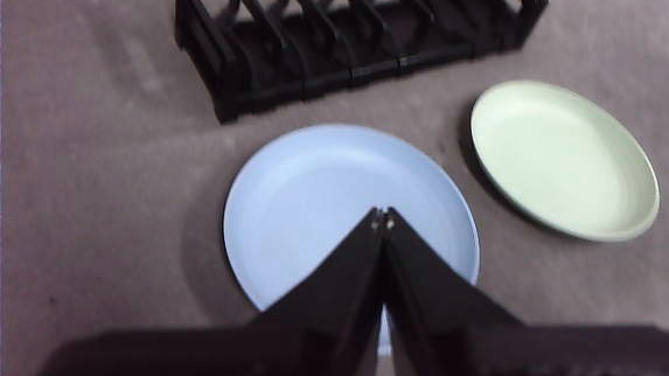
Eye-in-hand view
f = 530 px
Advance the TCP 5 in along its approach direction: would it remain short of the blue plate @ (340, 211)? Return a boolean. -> true
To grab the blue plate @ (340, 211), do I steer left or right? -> left
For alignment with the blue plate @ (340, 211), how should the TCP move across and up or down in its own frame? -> 1.4 in to the left, then 6.2 in down
